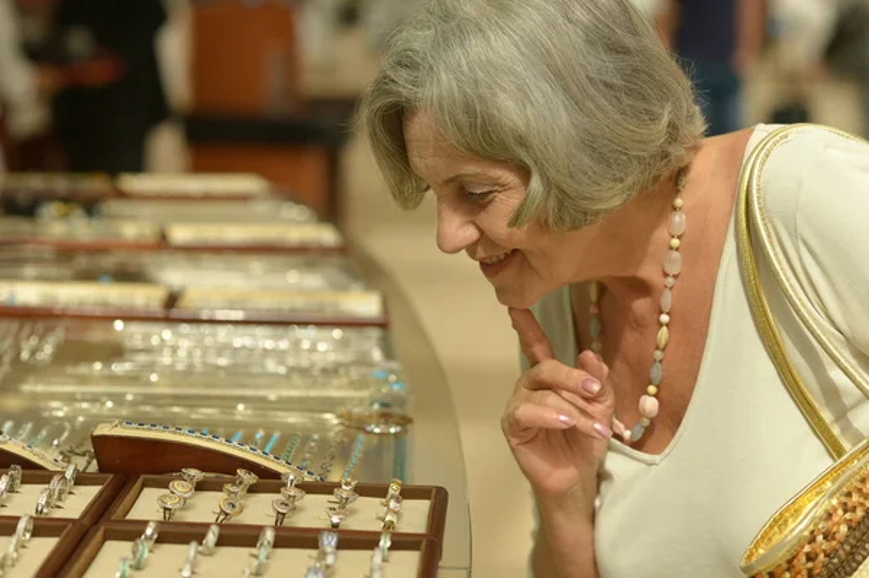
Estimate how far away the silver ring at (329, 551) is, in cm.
144.0
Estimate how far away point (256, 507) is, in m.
1.53
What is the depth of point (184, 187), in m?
3.14
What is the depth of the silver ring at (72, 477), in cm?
153.9
